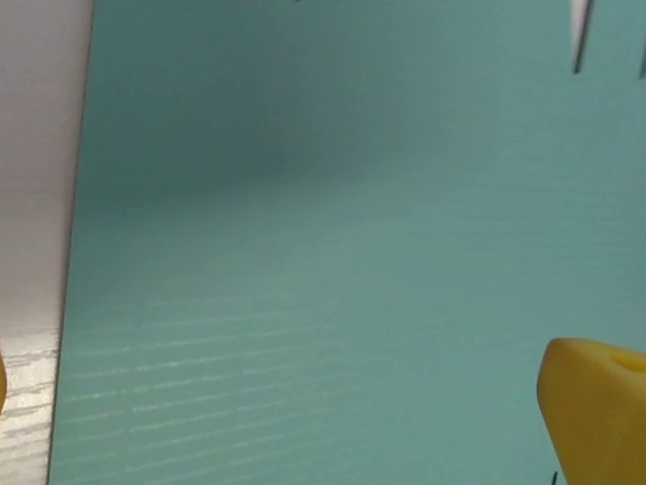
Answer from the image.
Does the hand's line of travel pass the card located at x=316, y=176 at a distance of 4 centimeters or less? (Y/N)
Y
How far ahead of the fingertips, in the direction they point, is the card located at x=316, y=176? Tell me briefly.
4.3 centimeters from the fingertips.
